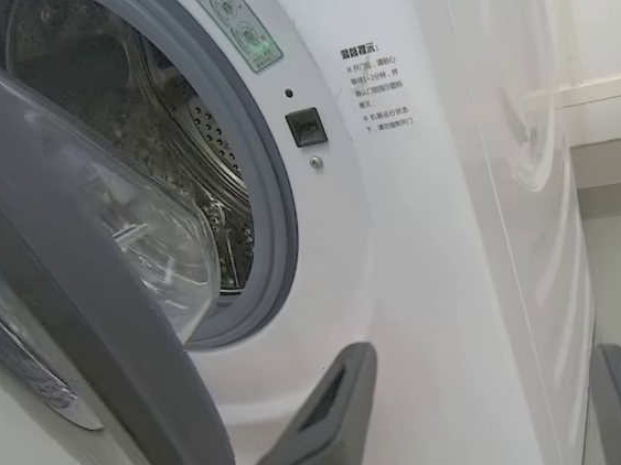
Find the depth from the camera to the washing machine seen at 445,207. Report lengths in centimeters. 32.7 cm.
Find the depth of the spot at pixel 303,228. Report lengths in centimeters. 41.3 cm.
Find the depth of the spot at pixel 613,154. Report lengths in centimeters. 106.4 cm.
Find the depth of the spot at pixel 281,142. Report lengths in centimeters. 38.2 cm.
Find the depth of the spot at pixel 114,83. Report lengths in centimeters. 72.2 cm.
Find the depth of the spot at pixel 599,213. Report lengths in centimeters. 101.8 cm.
